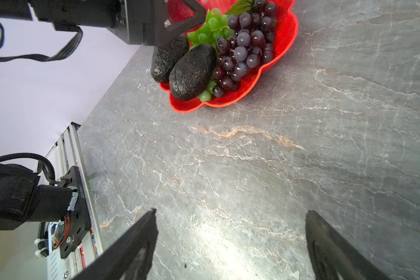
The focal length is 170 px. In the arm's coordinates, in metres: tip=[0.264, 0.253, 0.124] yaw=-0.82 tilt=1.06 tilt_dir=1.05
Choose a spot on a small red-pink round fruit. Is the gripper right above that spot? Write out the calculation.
Small red-pink round fruit: at (180, 8)
Going straight down, the gripper lands at: (279, 223)
Offset right in the picture ≈ -0.056 m
Offset up in the picture ≈ 0.214 m
Picture right, in the arm's axes = (cos(yaw), sin(yaw)) = (cos(-0.82), sin(-0.82)) = (0.682, -0.731)
Picture up, in the arm's axes = (-sin(yaw), cos(yaw)) = (0.731, 0.682)
Move = offset right × picture right + offset up × picture up = -0.056 × (0.682, -0.731) + 0.214 × (0.731, 0.682) = (0.118, 0.187) m
New position = tip + move = (0.264, 0.253) + (0.118, 0.187) = (0.382, 0.440) m
Distance to move = √(0.118² + 0.187²) = 0.221 m
Lined up (within 0.02 m)? 0.221 ≥ 0.02, so no
